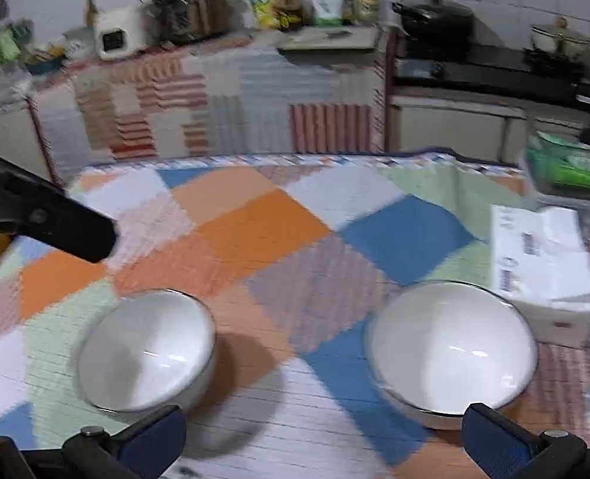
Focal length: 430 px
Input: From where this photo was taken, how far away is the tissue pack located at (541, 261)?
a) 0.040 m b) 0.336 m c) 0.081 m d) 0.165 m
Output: b
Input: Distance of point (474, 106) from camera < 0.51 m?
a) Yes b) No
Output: b
